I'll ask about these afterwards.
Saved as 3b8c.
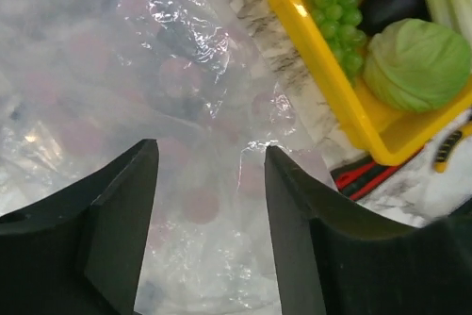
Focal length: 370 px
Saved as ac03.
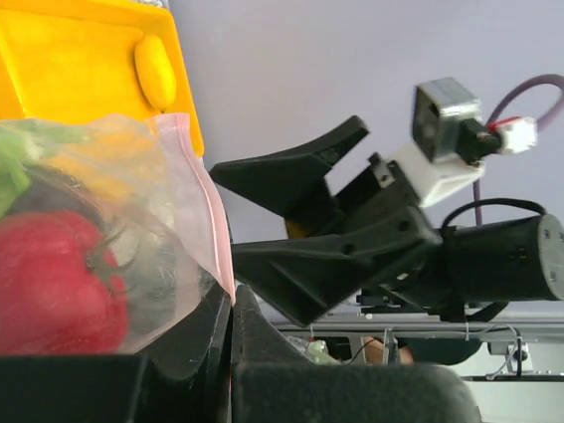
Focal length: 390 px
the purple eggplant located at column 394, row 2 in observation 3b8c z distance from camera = 40 centimeters.
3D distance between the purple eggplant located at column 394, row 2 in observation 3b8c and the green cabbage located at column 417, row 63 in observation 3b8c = 9 centimeters.
